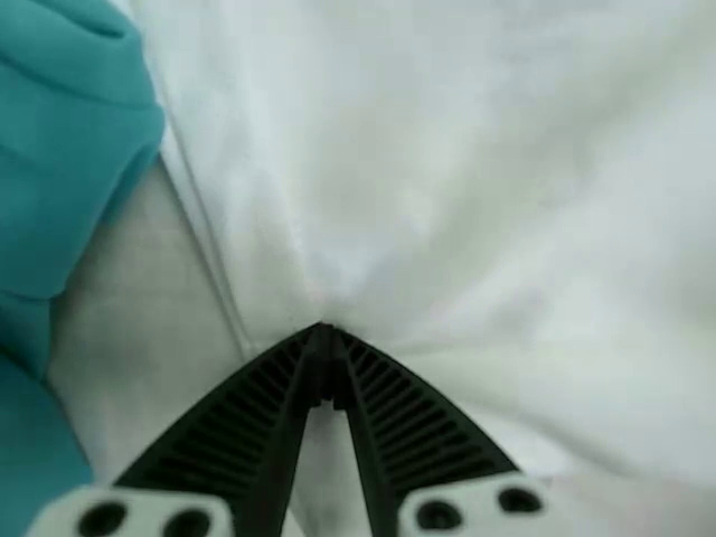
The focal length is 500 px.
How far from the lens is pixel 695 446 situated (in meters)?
0.13

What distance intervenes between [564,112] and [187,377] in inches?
4.24

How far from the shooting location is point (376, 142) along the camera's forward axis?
10.9 centimetres

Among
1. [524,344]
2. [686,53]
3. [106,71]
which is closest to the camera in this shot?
[106,71]

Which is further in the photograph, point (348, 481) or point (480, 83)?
point (348, 481)

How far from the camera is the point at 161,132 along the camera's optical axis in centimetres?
8.4

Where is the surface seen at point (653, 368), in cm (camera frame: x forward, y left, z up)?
(12.6, -7.3, -2.5)

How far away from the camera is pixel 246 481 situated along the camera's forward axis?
8.0 centimetres

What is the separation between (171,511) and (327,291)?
6.1cm

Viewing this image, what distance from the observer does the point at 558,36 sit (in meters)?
0.10

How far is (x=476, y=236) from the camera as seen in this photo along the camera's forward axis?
0.12 metres

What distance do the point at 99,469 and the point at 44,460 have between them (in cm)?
2.4

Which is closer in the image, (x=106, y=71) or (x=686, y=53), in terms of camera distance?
(x=106, y=71)

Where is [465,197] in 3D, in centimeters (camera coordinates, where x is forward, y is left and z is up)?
(11.4, -2.4, 1.6)

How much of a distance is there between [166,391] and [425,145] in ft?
0.29

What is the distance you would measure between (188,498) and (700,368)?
0.12 meters

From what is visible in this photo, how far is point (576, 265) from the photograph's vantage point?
0.12 metres

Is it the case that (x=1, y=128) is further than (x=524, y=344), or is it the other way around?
(x=524, y=344)

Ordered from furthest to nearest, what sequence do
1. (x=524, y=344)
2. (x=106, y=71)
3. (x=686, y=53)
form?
(x=524, y=344) > (x=686, y=53) > (x=106, y=71)

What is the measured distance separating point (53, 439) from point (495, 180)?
0.389 ft

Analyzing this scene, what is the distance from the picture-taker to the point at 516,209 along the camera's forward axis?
0.12 meters

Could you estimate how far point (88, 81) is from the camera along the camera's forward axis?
0.07 metres

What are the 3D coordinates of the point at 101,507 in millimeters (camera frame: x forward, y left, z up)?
(70, 35, -33)
